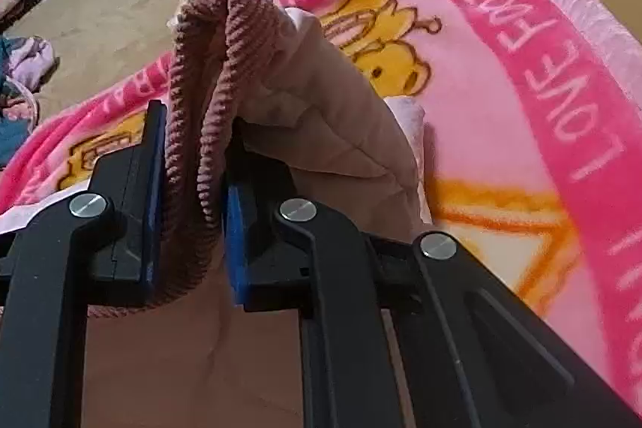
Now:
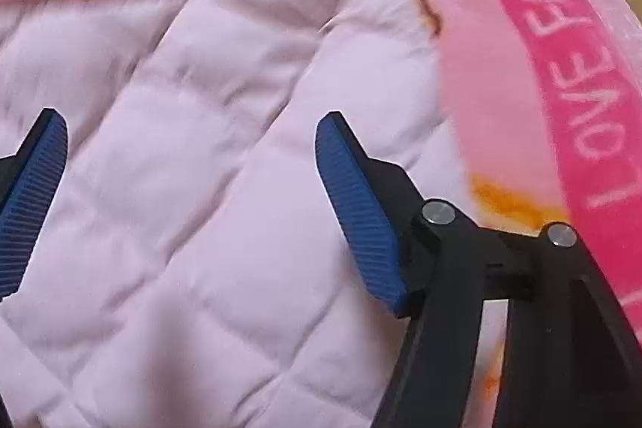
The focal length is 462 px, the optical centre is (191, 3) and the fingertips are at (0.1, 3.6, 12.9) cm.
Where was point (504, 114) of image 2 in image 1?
[491, 129]
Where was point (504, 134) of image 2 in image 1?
[493, 144]
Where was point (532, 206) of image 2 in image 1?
[525, 194]
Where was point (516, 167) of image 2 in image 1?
[507, 168]
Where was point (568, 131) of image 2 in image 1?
[546, 125]
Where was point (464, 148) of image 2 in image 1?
[462, 166]
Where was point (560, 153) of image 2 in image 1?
[542, 145]
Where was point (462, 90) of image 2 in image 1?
[455, 120]
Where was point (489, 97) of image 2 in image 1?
[477, 119]
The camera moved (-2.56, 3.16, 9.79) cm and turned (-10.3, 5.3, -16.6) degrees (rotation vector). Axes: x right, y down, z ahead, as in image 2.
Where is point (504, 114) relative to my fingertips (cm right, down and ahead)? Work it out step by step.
Match in image 1: (491, 129)
Lens distortion: too large to triangulate
Estimated depth ≈ 25.2 cm
Right of the camera ≈ 21.1 cm
Down from the camera ≈ 7.5 cm
From the fingertips = (right, down, depth) − fingertips = (21.1, 7.5, 25.2) − (0.1, 3.6, 12.9) = (21.0, 3.9, 12.3) cm
If I closed now, would that point be between the fingertips? no
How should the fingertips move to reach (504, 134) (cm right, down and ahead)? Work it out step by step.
Match in image 1: (493, 144)
Lens distortion: too large to triangulate
Estimated depth ≈ 24.1 cm
Right of the camera ≈ 20.4 cm
Down from the camera ≈ 8.5 cm
From the fingertips = (right, down, depth) − fingertips = (20.4, 8.5, 24.1) − (0.1, 3.6, 12.9) = (20.3, 4.9, 11.2) cm
If I closed now, would that point be between the fingertips? no
